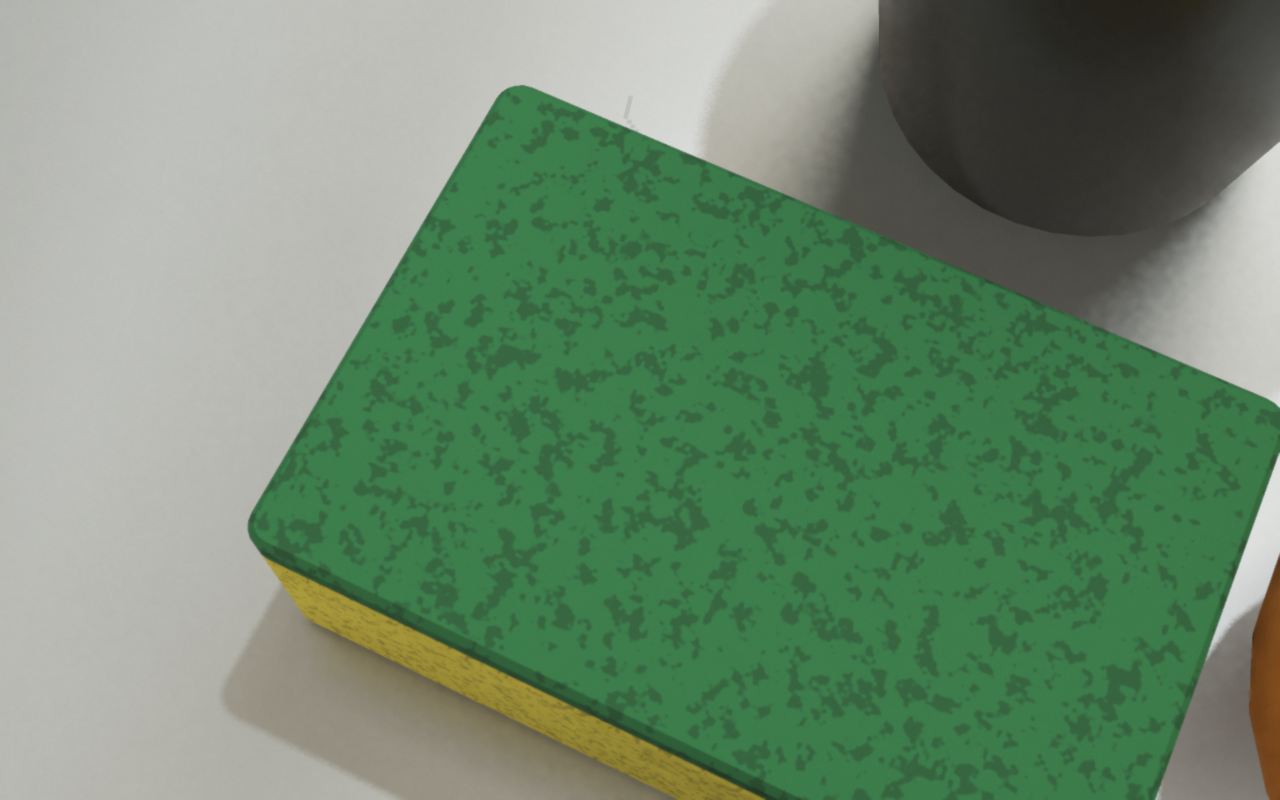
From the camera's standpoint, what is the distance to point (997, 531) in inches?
8.02

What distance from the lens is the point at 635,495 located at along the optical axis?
0.672 ft

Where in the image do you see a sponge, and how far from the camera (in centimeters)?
[762,490], 20.5 centimeters

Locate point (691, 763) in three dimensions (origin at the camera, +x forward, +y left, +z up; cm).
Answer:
(19.8, -0.6, -4.3)

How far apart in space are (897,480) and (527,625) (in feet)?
0.159

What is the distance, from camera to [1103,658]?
0.650ft

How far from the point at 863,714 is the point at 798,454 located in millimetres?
33

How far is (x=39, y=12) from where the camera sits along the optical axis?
274 mm

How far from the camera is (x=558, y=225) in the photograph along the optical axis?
21.8cm

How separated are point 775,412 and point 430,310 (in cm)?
4.5

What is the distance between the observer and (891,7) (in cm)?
24.2

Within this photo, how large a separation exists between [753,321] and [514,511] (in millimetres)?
39

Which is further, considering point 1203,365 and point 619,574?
point 1203,365

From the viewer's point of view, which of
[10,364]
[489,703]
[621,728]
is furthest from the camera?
[10,364]

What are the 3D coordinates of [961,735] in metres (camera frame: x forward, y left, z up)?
(0.195, -0.037, -0.039)

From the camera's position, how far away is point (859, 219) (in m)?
0.262

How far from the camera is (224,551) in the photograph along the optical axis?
24.1 centimetres

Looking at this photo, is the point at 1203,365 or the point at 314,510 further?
the point at 1203,365
